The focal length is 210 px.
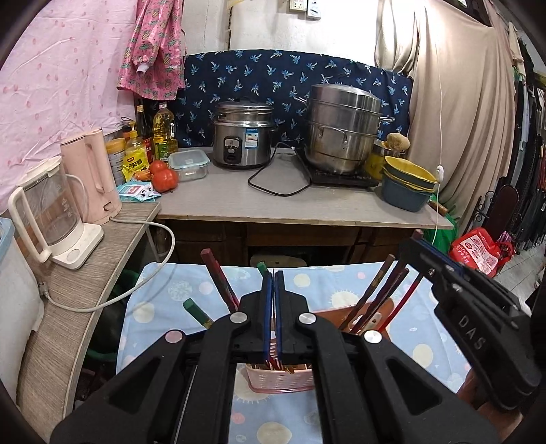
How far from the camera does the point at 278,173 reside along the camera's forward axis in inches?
31.70

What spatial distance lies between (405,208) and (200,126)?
1.022m

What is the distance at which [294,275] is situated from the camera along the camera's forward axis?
1.429 feet

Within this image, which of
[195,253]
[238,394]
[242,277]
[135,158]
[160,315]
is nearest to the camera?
[238,394]

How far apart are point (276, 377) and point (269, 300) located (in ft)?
0.499

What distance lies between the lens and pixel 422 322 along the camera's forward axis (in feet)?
1.059

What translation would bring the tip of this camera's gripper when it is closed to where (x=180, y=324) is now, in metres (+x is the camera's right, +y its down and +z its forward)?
(-0.165, 0.149, 0.185)

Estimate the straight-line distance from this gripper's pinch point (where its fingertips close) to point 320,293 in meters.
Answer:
0.305

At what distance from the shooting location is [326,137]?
2.175 ft

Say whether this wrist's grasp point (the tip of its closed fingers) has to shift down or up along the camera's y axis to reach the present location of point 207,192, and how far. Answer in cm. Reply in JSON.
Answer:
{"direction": "up", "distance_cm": 12.9}

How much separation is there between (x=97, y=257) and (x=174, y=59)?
84.7 centimetres

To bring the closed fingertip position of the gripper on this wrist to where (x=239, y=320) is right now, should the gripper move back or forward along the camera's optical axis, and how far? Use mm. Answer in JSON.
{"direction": "back", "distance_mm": 55}

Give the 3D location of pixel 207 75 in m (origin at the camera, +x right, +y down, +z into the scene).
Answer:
(-0.316, -0.697, 0.791)

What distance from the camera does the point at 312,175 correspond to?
0.724 m

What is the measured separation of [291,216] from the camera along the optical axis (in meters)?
0.569

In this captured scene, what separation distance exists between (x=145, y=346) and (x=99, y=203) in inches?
14.52

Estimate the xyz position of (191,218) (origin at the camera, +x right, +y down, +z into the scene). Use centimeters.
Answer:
(-22.4, -0.8, 54.5)

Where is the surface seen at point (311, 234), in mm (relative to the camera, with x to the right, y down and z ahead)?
(132, 44, 729)

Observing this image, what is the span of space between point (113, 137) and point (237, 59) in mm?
669

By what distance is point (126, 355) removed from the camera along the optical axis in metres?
0.243

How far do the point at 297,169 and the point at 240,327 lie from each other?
0.835m

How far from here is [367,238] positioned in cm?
80.2

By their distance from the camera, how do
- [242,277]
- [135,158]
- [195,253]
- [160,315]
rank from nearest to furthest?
1. [160,315]
2. [242,277]
3. [135,158]
4. [195,253]

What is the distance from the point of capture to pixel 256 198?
2.070ft

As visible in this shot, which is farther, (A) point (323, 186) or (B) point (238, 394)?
(A) point (323, 186)

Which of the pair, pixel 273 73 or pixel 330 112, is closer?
pixel 330 112
